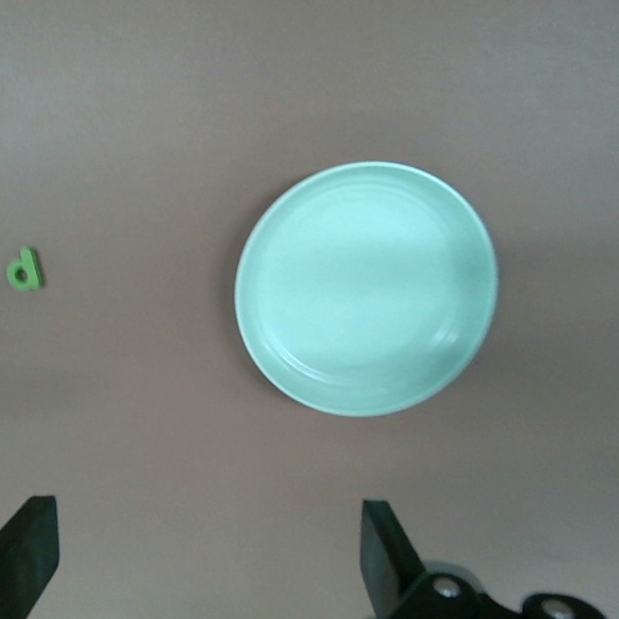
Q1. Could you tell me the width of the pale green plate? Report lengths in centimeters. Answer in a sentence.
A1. I'd put it at 19.8 centimeters.

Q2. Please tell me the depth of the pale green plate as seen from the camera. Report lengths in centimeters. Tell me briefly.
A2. Roughly 41.0 centimeters from the viewpoint.

